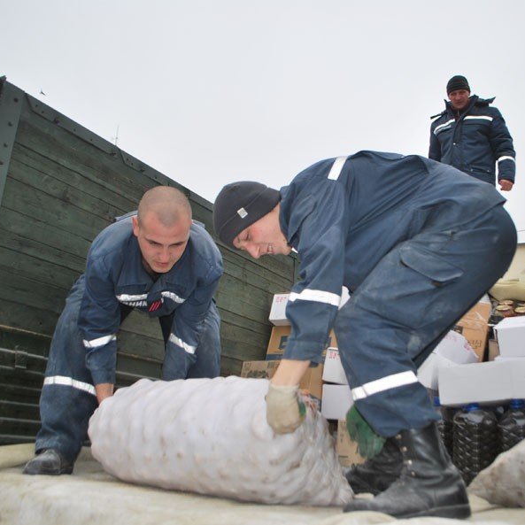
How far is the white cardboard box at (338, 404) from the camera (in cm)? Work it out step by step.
Edge pixels: (336, 384), (336, 420)
Actual size ≈ 21.4 cm
Size in pixels = 420 - 384 = 36 px
Focal length ≈ 550 px
Distance = focal length × actual size / size in pixels = 550 × 21.4 / 36 = 326.9 cm
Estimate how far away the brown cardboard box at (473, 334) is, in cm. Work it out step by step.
Edge pixels: (488, 300), (481, 361)
Actual size ≈ 40.9 cm
Size in pixels = √((488 - 481)² + (361 - 300)²) = 61 px
Distance = focal length × actual size / size in pixels = 550 × 40.9 / 61 = 368.8 cm
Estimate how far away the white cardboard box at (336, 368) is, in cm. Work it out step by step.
Edge pixels: (334, 346), (334, 383)
Actual size ≈ 23.1 cm
Size in pixels = 383 - 346 = 37 px
Distance = focal length × actual size / size in pixels = 550 × 23.1 / 37 = 343.4 cm
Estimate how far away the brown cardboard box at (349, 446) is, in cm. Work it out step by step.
Edge pixels: (337, 421), (358, 463)
Actual size ≈ 27.2 cm
Size in pixels = √((358 - 337)² + (463 - 421)²) = 47 px
Distance = focal length × actual size / size in pixels = 550 × 27.2 / 47 = 318.3 cm
